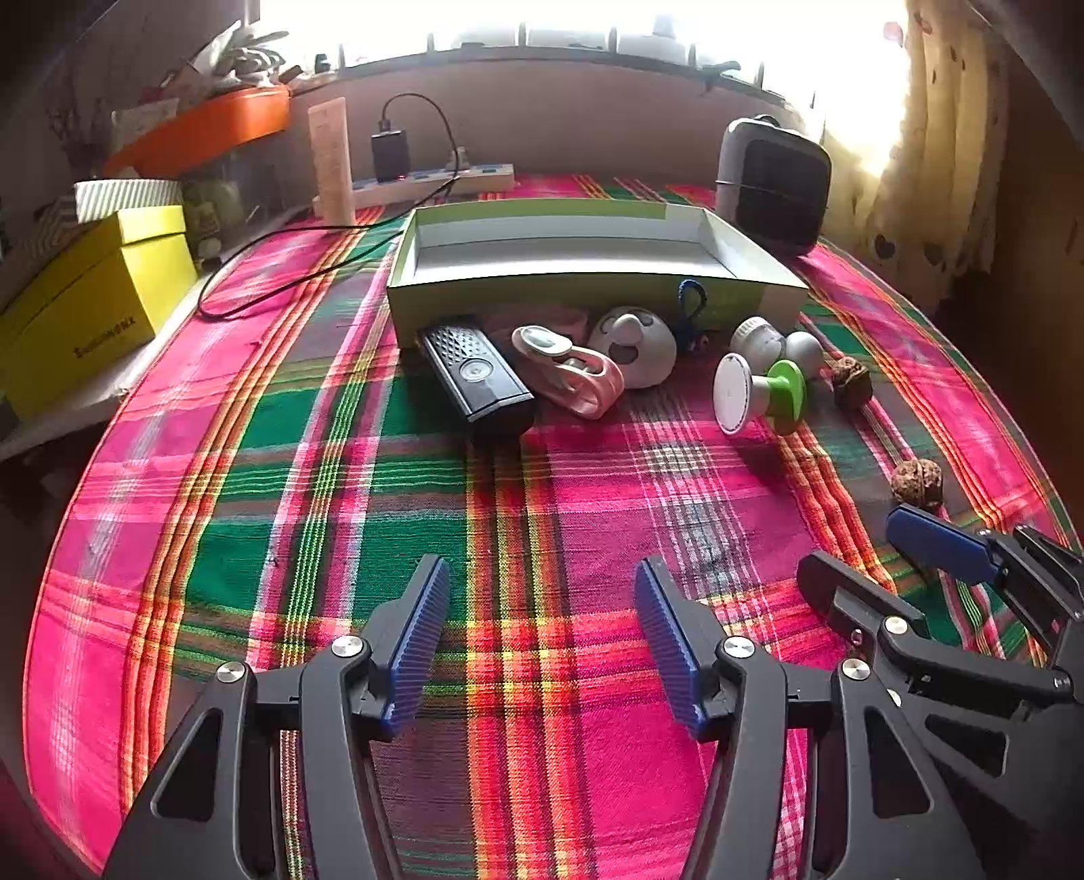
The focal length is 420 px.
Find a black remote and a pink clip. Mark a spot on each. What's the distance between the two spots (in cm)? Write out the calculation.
Black remote: at (494, 401), depth: about 14.4 cm
Pink clip: at (581, 380), depth: about 15.7 cm
Offset in the image plane: about 3.3 cm
Depth offset = 15.7 - 14.4 = 1.3 cm
Distance = sqrt(offset in the image plane^2 + depth offset^2) = sqrt(3.3^2 + 1.3^2) = 3.5 cm
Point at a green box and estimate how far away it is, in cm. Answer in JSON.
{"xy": [596, 254], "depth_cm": 27.8}
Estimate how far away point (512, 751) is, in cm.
9.1
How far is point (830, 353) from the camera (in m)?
0.218
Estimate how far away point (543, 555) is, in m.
0.130
